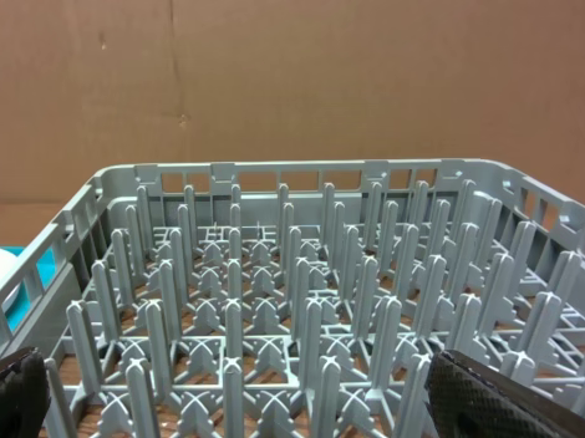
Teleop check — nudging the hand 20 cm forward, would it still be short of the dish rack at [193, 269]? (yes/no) Yes.
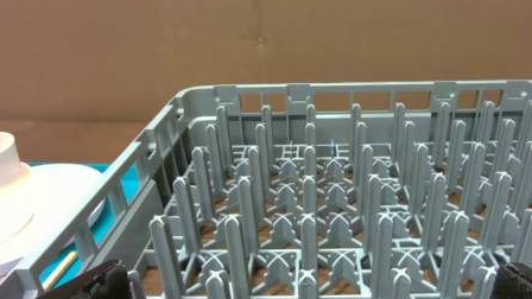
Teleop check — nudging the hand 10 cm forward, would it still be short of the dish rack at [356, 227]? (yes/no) Yes.
